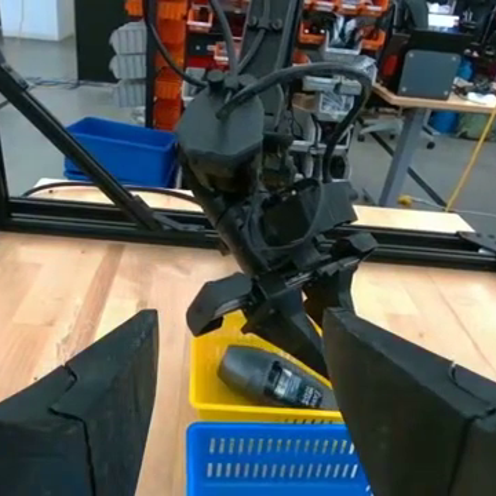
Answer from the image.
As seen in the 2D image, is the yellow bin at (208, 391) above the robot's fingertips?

No.

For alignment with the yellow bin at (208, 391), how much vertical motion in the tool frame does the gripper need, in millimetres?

195 mm down.

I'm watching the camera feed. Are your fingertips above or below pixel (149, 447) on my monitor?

Above.

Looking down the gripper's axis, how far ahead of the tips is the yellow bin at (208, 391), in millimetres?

Roughly 223 mm.

